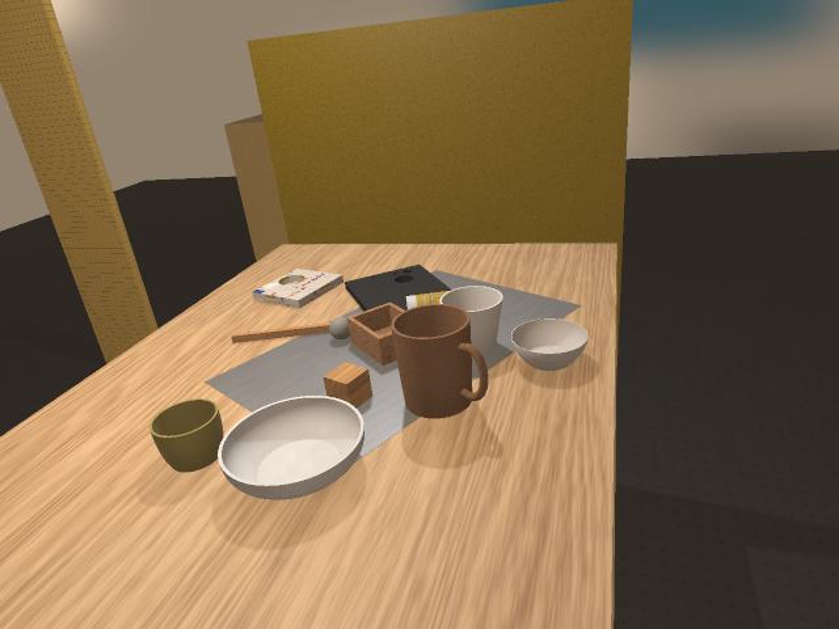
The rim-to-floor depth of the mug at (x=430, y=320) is 4 in.
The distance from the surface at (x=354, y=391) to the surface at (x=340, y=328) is 7 in.
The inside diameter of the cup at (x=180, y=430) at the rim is 3 in.
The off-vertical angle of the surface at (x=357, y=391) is 0°.
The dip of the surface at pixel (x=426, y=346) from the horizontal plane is 90°.
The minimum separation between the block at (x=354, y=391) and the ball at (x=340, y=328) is 5 in.
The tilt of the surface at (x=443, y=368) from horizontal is 88°.
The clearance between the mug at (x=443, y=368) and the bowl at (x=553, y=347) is 3 in.
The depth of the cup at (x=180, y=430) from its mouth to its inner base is 2 in.
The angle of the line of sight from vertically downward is 65°.
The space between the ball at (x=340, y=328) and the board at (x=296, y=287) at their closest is 6 in.
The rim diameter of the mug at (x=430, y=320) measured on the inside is 3 in.
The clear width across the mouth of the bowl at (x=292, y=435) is 6 in.
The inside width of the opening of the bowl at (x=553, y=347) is 4 in.
